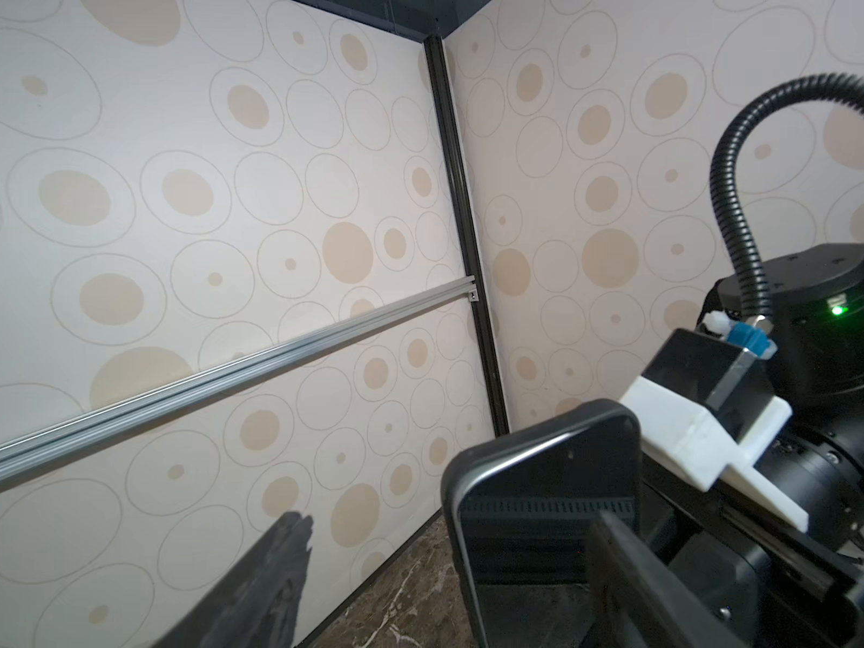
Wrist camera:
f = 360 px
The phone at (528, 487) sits 3.6 centimetres from the gripper's fingertips.
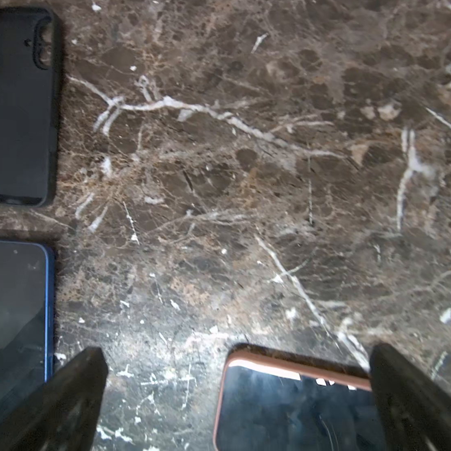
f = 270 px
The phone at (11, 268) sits 21.9 centimetres from the gripper's fingertips.
